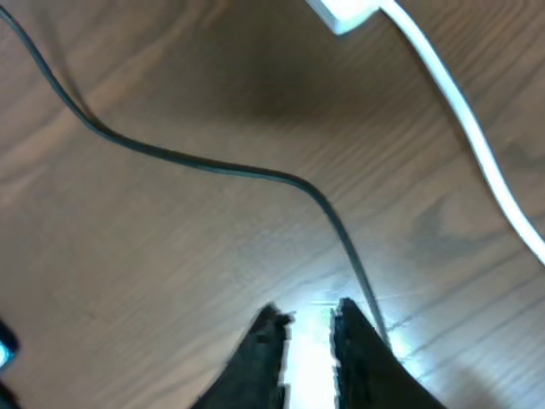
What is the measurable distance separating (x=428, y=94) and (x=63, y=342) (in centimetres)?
29.6

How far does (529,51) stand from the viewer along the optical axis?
0.708ft

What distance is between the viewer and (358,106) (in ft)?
0.755

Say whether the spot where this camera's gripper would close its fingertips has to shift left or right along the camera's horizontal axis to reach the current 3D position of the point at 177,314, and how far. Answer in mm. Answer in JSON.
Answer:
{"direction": "left", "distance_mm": 70}

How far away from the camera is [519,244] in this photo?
8.83 inches

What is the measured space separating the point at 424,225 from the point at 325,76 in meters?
0.114

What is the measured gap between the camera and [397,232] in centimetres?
23.3

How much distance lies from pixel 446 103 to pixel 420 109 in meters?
0.017

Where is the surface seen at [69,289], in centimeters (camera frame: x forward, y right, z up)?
(26.1, -13.8, -5.8)

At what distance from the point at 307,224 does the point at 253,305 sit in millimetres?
65

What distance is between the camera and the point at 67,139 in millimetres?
254

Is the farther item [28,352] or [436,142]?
[28,352]

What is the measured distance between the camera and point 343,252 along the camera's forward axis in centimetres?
23.7

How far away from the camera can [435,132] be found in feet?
0.740

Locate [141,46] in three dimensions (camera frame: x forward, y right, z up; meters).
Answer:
(0.244, -0.084, 0.103)

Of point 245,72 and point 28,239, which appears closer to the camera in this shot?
point 245,72

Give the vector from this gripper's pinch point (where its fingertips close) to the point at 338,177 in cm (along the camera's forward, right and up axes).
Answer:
(14.0, 3.6, 5.2)

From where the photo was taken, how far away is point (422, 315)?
0.234 m

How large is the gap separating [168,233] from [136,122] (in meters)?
0.076

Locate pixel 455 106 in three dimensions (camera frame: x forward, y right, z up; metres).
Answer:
(0.214, 0.111, 0.059)

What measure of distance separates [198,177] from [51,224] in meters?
0.106

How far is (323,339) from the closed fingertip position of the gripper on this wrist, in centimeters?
16.0

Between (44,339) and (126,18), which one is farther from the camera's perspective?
(44,339)

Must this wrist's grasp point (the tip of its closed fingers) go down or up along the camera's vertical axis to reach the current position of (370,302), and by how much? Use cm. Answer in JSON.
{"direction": "down", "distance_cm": 3.0}

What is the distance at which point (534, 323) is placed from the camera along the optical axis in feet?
0.743
